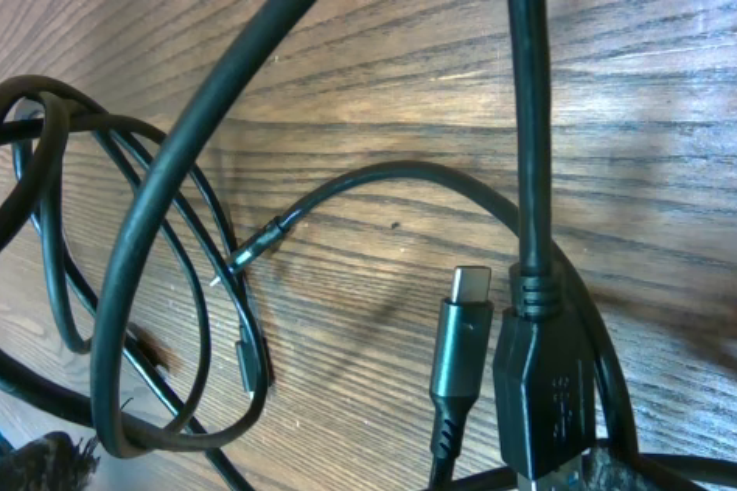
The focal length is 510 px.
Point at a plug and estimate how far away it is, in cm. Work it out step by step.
Location: (543, 359)
Opposite edges: (497, 396), (593, 394)
Apparent span = √((593 − 497)² + (396 − 394)²) = 96 px
Physical span ≈ 1.7 cm
Distance from the camera = focal length × physical span / apparent span = 510 × 1.7 / 96 = 9.0 cm
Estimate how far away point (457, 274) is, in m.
0.101
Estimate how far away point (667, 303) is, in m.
0.110
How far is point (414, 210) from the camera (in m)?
0.148
